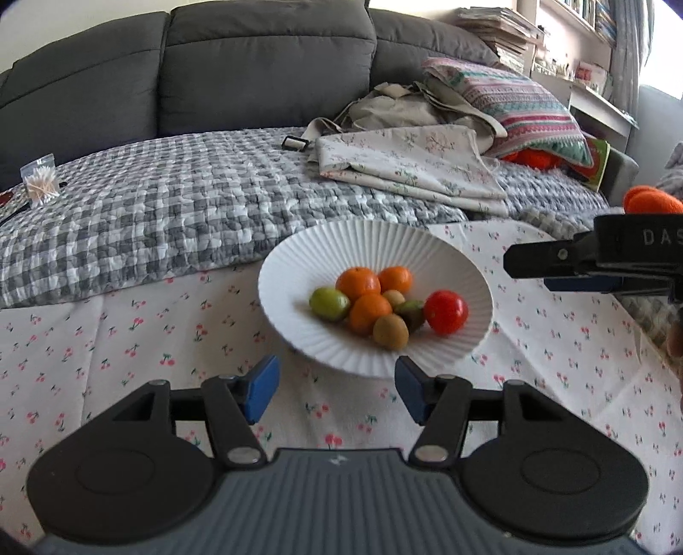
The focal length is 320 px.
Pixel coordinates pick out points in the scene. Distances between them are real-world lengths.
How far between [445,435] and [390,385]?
0.179m

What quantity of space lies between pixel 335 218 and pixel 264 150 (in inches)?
10.71

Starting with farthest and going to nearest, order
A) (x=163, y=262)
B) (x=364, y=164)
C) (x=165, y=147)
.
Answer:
(x=165, y=147) > (x=364, y=164) > (x=163, y=262)

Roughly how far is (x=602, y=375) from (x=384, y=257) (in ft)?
0.922

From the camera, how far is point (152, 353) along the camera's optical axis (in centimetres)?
24.4

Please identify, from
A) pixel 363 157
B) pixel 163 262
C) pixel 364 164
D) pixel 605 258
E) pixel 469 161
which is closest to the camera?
pixel 605 258

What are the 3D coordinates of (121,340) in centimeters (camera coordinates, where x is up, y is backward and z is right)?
(-5.2, -25.2, -20.8)

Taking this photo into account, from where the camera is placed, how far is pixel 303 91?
688 mm

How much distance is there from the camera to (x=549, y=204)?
51.2 centimetres

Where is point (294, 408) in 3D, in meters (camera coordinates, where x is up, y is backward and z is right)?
(-0.089, -0.219, -0.031)

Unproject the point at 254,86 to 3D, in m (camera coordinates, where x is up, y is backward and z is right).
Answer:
(0.494, -0.653, -0.204)

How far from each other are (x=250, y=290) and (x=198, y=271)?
67 millimetres

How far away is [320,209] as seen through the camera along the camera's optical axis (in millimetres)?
377

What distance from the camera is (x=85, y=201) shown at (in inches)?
12.79

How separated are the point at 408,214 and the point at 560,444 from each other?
380mm

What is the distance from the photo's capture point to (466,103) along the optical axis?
0.572 meters

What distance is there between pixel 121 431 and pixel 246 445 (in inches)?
1.29

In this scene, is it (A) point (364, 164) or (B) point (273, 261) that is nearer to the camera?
(B) point (273, 261)

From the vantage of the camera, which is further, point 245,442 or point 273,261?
point 273,261

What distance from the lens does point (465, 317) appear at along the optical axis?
24.5cm

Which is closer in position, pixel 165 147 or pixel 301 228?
pixel 301 228

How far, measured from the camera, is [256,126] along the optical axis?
2.307 ft

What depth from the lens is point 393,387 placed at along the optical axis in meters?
0.241
